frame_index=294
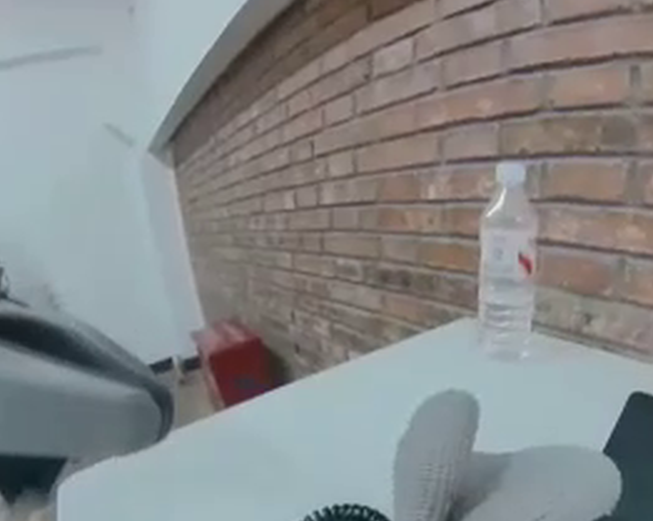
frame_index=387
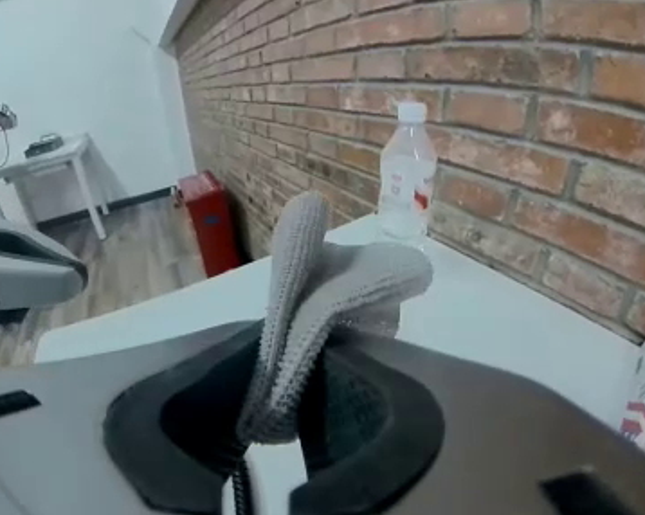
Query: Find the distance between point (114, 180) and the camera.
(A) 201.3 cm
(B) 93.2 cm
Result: (A) 201.3 cm
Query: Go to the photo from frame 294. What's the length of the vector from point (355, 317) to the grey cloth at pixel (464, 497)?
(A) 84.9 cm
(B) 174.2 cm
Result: (A) 84.9 cm
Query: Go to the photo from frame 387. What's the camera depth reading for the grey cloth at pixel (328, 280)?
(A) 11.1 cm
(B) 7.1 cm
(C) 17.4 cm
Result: (A) 11.1 cm
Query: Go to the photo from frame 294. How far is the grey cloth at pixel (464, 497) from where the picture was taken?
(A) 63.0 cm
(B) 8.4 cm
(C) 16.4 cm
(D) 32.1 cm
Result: (B) 8.4 cm
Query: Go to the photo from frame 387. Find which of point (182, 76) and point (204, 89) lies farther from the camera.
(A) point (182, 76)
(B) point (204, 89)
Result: (A) point (182, 76)
